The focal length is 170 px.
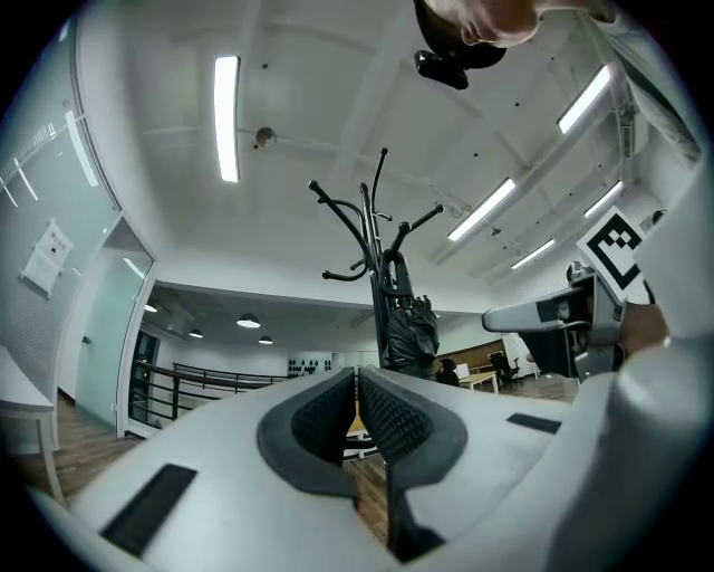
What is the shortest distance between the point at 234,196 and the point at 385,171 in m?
2.458

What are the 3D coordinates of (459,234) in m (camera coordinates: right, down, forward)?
(1.646, -0.836, 2.421)

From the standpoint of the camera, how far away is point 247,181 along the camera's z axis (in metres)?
2.146

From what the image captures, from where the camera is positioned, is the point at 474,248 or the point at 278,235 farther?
the point at 474,248

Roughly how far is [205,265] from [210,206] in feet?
3.618

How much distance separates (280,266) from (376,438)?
9.257 feet

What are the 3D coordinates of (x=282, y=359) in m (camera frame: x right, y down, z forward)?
(-2.408, 2.382, 4.950)

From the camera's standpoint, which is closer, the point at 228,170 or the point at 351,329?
the point at 228,170

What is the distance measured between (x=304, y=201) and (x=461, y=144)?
278.1cm

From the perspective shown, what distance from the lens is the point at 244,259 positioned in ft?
7.735

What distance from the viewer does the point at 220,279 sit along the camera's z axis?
2.084 m

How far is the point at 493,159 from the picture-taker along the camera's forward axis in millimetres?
2057

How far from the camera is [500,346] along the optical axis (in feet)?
15.031

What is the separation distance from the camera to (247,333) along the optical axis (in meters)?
4.689

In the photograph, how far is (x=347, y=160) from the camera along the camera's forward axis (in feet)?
7.104

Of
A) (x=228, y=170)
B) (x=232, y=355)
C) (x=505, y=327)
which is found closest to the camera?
(x=505, y=327)

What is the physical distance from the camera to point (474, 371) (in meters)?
4.837

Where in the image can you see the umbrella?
(406,329)
